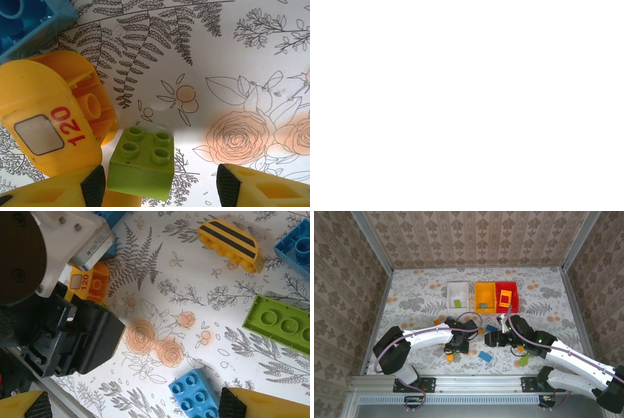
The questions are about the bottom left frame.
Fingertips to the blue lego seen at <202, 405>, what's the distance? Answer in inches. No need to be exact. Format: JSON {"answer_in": 6}
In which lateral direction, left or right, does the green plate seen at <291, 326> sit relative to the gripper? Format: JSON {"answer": "right"}
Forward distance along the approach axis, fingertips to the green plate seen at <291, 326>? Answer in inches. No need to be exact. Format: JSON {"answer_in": 4}
